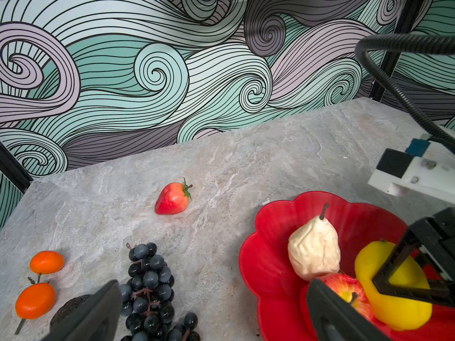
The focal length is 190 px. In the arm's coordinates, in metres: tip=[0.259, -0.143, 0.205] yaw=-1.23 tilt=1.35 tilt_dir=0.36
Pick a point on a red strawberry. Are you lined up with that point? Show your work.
Red strawberry: pixel (172, 202)
Going straight down, the gripper lands: below the image
Offset right in the image ≈ -0.095 m
Offset up in the image ≈ 0.212 m
Image right, in the arm's axes = (cos(yaw), sin(yaw)) = (cos(-1.23), sin(-1.23)) = (0.334, -0.942)
Image up, in the arm's axes = (-sin(yaw), cos(yaw)) = (0.942, 0.334)
Move = offset right × image right + offset up × image up = -0.095 × (0.334, -0.942) + 0.212 × (0.942, 0.334) = (0.168, 0.160) m
New position = tip + move = (0.259, -0.143) + (0.168, 0.160) = (0.427, 0.017) m
Length of the move = √(0.168² + 0.160²) = 0.232 m
Lined up (within 0.02 m)? 0.232 ≥ 0.02, so no
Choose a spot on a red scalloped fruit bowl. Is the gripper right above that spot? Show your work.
Red scalloped fruit bowl: pixel (364, 223)
Going straight down, the gripper lands: below the image
Offset right in the image ≈ 0.219 m
Offset up in the image ≈ 0.144 m
Image right, in the arm's axes = (cos(yaw), sin(yaw)) = (cos(-1.23), sin(-1.23)) = (0.334, -0.942)
Image up, in the arm's axes = (-sin(yaw), cos(yaw)) = (0.942, 0.334)
Move = offset right × image right + offset up × image up = 0.219 × (0.334, -0.942) + 0.144 × (0.942, 0.334) = (0.209, -0.158) m
New position = tip + move = (0.259, -0.143) + (0.209, -0.158) = (0.468, -0.301) m
Length of the move = √(0.209² + (-0.158)²) = 0.262 m
Lined up (within 0.02 m)? 0.262 ≥ 0.02, so no
